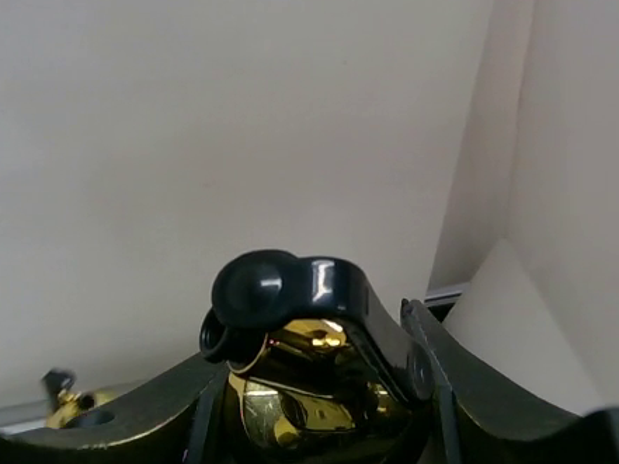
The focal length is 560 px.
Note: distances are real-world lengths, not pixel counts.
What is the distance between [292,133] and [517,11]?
0.666ft

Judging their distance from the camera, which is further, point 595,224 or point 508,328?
point 508,328

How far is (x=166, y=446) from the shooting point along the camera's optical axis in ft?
0.212

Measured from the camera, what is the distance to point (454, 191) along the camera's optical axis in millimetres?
543

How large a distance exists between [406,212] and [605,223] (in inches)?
7.98

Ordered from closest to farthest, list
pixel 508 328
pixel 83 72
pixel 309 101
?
pixel 83 72 → pixel 309 101 → pixel 508 328

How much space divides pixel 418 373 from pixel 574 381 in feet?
1.436

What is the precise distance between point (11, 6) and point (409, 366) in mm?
362

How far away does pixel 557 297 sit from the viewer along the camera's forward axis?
47.6 cm

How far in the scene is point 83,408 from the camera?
25.2 cm

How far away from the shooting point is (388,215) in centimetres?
54.6

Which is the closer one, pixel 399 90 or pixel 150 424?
pixel 150 424

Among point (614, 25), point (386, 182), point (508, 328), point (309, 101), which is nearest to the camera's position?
point (614, 25)

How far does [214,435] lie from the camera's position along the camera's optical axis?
0.081 m

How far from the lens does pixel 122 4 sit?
0.364 metres

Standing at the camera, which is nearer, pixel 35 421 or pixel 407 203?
pixel 407 203

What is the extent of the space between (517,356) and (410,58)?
324mm

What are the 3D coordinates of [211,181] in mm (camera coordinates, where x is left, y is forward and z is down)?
(81, 472, -42)

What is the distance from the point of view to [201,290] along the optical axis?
22.12 inches

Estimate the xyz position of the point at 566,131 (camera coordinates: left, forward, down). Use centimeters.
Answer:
(-20.2, 41.9, -8.0)

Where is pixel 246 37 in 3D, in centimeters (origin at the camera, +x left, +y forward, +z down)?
(4.3, 39.4, -13.6)

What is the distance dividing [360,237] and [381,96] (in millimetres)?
160

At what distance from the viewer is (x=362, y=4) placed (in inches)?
15.61
